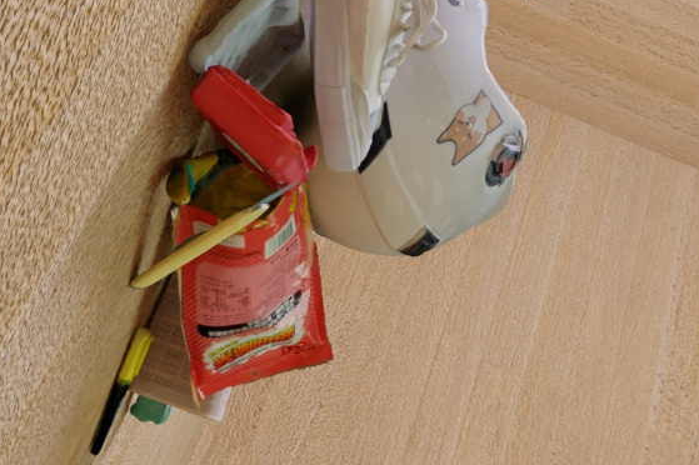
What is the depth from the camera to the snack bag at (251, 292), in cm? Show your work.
Edges: (182, 205), (214, 395)
Real span across the line of sight ≈ 15.3 cm
Span in pixels = sqrt((214 - 182)^2 + (395 - 205)^2) = 193 px
Focal length ≈ 1150 px
Distance = focal length * real span / span in pixels = 1150 * 15.3 / 193 = 91.2 cm
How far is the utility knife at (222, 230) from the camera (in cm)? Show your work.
Edges: (133, 286), (295, 185)
Real span across the line of sight ≈ 12.8 cm
Span in pixels = sqrt((295 - 133)^2 + (286 - 185)^2) = 191 px
Distance = focal length * real span / span in pixels = 1150 * 12.8 / 191 = 77.1 cm
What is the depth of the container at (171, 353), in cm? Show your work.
Edges: (177, 278), (143, 396)
Real span across the line of sight ≈ 10.9 cm
Span in pixels = sqrt((177 - 143)^2 + (396 - 278)^2) = 123 px
Distance = focal length * real span / span in pixels = 1150 * 10.9 / 123 = 101.9 cm
